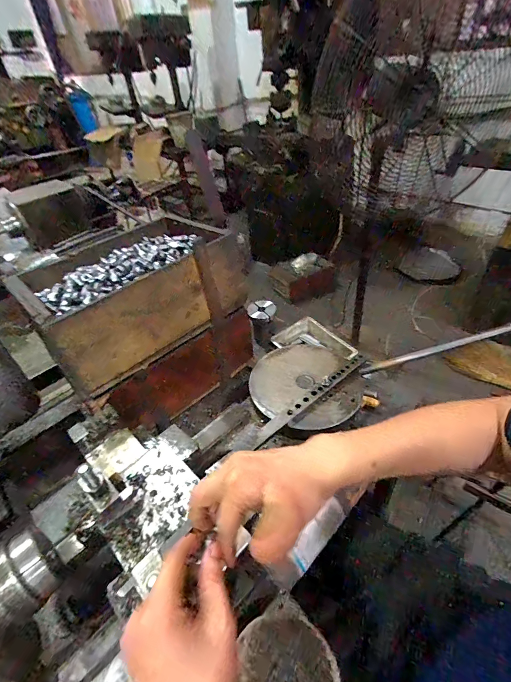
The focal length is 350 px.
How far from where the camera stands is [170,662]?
214 mm

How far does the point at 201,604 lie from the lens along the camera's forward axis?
0.786 feet

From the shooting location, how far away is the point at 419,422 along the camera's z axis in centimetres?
34.5

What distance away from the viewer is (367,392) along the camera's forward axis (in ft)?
2.401

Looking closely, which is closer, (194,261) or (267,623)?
(267,623)

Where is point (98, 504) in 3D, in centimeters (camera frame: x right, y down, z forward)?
(-16.8, 17.5, 37.0)

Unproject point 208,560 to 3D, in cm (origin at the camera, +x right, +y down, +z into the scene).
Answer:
(-3.6, 16.7, 26.3)

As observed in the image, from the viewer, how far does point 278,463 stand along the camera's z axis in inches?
11.27

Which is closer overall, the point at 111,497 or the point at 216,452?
the point at 111,497

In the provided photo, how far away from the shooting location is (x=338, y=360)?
0.632m

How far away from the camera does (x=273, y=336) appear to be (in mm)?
845

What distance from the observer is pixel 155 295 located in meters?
0.559

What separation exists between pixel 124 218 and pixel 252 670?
126.1 cm

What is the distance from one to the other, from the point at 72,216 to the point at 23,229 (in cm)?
15.8

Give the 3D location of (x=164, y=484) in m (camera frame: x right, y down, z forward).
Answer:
(-0.110, 0.174, 0.419)

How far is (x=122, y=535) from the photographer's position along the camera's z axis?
1.230 ft

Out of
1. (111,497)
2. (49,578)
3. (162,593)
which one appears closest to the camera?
(162,593)

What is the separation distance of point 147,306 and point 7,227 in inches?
33.11

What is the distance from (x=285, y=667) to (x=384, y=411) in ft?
1.603

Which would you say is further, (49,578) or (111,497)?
(111,497)

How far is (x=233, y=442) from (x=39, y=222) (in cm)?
97.6

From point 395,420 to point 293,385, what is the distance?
25.0 cm

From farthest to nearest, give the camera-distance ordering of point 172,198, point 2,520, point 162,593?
point 172,198
point 2,520
point 162,593
